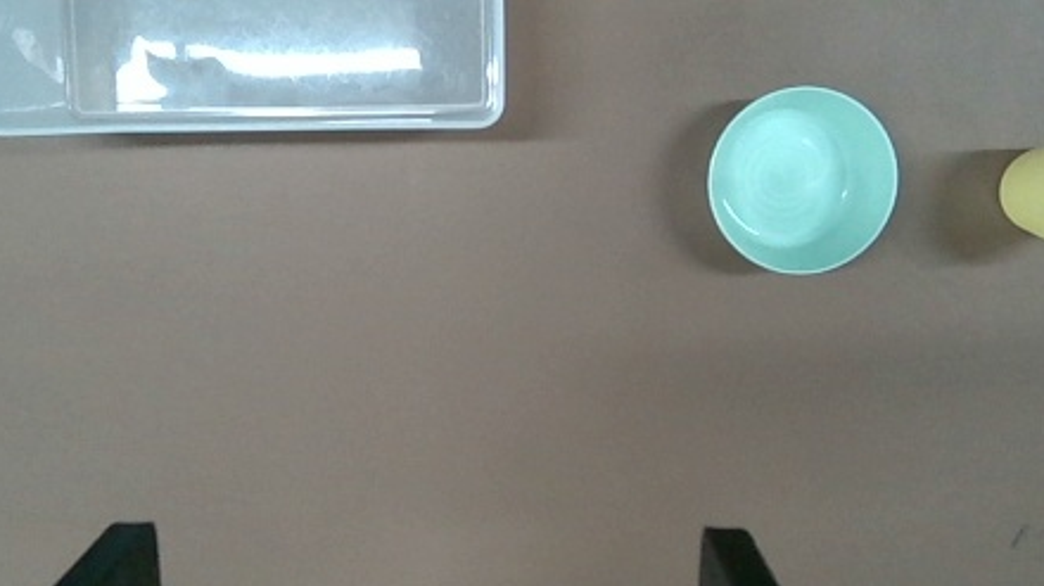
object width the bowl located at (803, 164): 122 millimetres.
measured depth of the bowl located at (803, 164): 624 millimetres.
